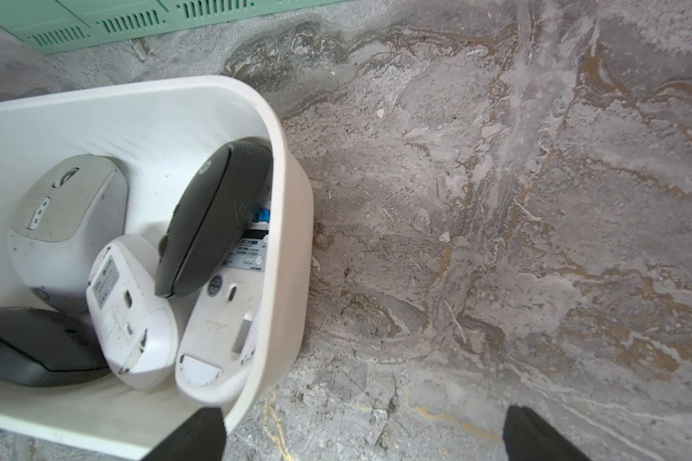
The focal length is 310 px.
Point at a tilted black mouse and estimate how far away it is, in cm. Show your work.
Position in the image: (215, 223)
Edge pixels: (181, 197), (240, 237)
Span in pixels = √((240 - 181)² + (237 - 197)²) = 71 px
Real span ≈ 3.9 cm
Distance from the camera = focal length × real span / span in pixels = 310 × 3.9 / 71 = 17.0 cm
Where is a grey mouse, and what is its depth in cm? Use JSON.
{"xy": [66, 223], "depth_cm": 20.5}
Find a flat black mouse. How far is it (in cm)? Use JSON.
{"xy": [27, 348], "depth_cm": 17.2}
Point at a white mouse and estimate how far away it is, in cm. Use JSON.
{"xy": [224, 328], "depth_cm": 16.0}
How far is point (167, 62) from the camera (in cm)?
25.5
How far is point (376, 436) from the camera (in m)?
0.173
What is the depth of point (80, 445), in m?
0.139
